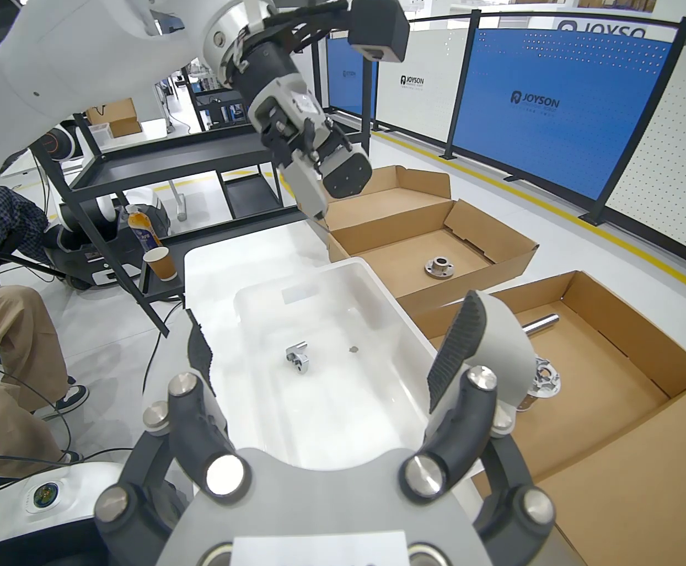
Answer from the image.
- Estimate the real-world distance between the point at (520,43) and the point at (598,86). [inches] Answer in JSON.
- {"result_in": 23}
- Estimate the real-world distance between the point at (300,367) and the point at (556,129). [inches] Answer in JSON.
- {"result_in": 86}
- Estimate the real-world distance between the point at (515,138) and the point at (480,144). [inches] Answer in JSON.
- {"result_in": 11}
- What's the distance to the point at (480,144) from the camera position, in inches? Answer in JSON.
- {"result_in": 81}
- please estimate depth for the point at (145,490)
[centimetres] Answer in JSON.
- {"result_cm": 6}
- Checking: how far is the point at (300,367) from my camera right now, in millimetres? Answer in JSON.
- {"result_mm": 361}
